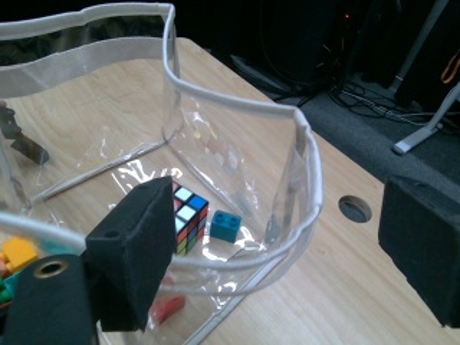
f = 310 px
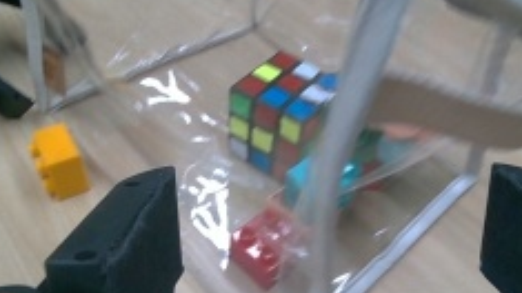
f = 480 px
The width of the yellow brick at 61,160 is 2.6 centimetres.
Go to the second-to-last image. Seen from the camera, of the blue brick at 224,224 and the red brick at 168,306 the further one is the blue brick.
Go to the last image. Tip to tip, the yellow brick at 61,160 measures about 4.4 centimetres.
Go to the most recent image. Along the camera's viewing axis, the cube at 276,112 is 28.5 centimetres out.
